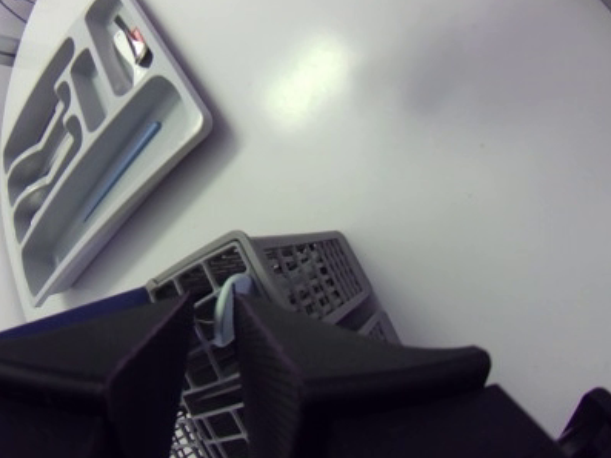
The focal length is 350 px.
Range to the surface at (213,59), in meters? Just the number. 0.278
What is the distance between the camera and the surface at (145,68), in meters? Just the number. 0.308
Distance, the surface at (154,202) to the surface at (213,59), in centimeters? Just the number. 14.9
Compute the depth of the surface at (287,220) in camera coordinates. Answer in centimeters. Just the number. 25.7
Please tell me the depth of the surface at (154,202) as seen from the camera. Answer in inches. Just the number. 12.4
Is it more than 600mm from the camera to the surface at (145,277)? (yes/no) no
